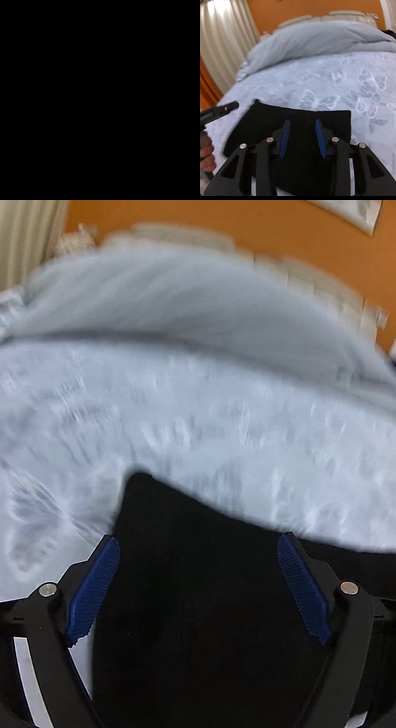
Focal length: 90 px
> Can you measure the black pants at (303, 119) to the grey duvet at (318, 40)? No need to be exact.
~54 cm
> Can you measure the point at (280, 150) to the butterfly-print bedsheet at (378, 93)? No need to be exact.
~32 cm
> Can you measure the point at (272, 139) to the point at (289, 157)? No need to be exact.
~13 cm
